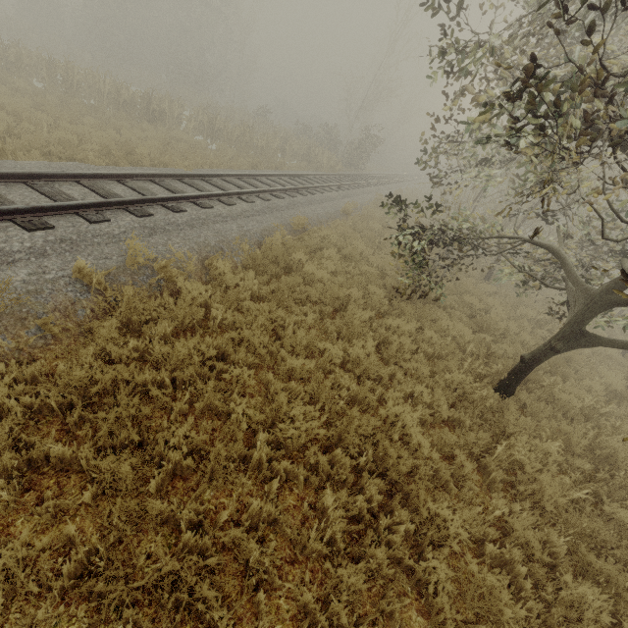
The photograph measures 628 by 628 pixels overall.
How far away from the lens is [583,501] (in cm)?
466

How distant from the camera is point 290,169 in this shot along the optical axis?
20594 millimetres

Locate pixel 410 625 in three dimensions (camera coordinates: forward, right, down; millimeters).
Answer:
(3162, 973, 3137)

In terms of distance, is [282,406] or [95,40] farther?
[95,40]

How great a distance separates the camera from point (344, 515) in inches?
138

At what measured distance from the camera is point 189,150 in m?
14.7

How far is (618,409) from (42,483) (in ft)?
37.2

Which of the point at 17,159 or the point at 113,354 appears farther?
the point at 17,159

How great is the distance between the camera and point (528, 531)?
4113 millimetres

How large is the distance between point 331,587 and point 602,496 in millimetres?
5117

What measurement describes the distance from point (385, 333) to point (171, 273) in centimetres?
457

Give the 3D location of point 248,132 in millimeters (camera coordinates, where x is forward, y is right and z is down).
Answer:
(20219, -4202, -11657)

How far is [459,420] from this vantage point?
578cm

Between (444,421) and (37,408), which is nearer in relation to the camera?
(37,408)

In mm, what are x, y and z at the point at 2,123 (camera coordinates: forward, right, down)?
(9297, -9224, -5651)

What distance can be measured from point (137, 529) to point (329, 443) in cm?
239

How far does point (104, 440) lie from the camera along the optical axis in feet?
10.9

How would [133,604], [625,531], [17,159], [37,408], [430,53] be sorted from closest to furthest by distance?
[133,604], [37,408], [430,53], [625,531], [17,159]

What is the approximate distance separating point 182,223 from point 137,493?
611 centimetres

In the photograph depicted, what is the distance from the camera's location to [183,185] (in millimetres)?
9680

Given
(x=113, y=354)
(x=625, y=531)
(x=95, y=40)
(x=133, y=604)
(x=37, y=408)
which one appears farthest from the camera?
(x=95, y=40)

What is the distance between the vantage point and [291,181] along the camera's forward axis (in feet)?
51.6
